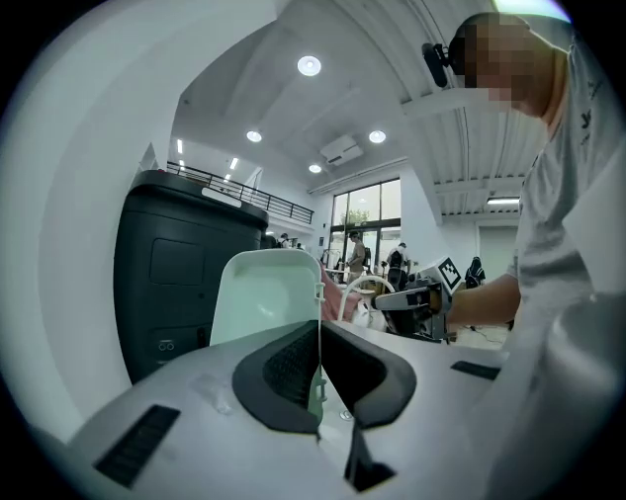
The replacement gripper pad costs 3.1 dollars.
(1) Now find how far the spot at 265,291 is from the spot at pixel 261,128. Measure in centimetres. Roughly is fine.
Solution: 632 centimetres
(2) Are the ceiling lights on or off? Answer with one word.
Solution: On
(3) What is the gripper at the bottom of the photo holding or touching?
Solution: It is holding the edge of a pale green plastic container or lid between its black jaws.
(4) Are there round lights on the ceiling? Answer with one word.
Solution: Yes
(5) Is the spot at pixel 261,128 farther from the camera than the spot at pixel 264,202? (Y/N)
Solution: N
(6) Range to the spot at pixel 331,162 (centimetres)? Roughly is fine.
Solution: 560 centimetres
(7) What's the depth to the spot at 265,291 (centimetres)? Roughly is fine.
Solution: 13 centimetres
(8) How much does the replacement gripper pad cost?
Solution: The replacement gripper pad costs 3.1 dollars.
